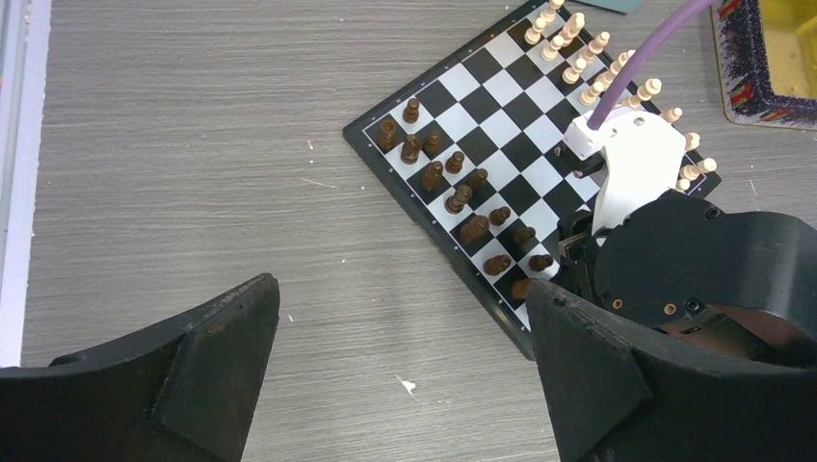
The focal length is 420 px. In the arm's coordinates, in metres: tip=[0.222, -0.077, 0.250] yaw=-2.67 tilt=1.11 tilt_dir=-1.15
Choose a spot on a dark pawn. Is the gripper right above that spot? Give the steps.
Dark pawn: at (461, 196)
Where the gripper would land: (374, 312)
Offset right in the picture ~ 0.073 m
Offset up in the picture ~ 0.101 m
Picture right, in the arm's axes = (cos(yaw), sin(yaw)) = (cos(-2.67), sin(-2.67)) = (-0.891, -0.454)
Picture up, in the arm's axes = (-sin(yaw), cos(yaw)) = (0.454, -0.891)
Move = offset right * picture right + offset up * picture up = 0.073 * (-0.891, -0.454) + 0.101 * (0.454, -0.891) = (-0.019, -0.123) m
Goal = tip + move = (0.222, -0.077) + (-0.019, -0.123) = (0.203, -0.200) m
Length of the move = sqrt((-0.019)**2 + (-0.123)**2) = 0.124 m
Lined up (within 0.02 m)? 0.124 >= 0.02, so no
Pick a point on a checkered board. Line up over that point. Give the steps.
Checkered board: at (500, 105)
Where the gripper would land: (374, 312)
Offset right in the picture ~ 0.121 m
Offset up in the picture ~ 0.207 m
Picture right, in the arm's axes = (cos(yaw), sin(yaw)) = (cos(-2.67), sin(-2.67)) = (-0.891, -0.454)
Picture up, in the arm's axes = (-sin(yaw), cos(yaw)) = (0.454, -0.891)
Move = offset right * picture right + offset up * picture up = 0.121 * (-0.891, -0.454) + 0.207 * (0.454, -0.891) = (-0.014, -0.239) m
Goal = tip + move = (0.222, -0.077) + (-0.014, -0.239) = (0.208, -0.316) m
Length of the move = sqrt((-0.014)**2 + (-0.239)**2) = 0.239 m
Lined up already (within 0.02 m)? 0.239 >= 0.02, so no
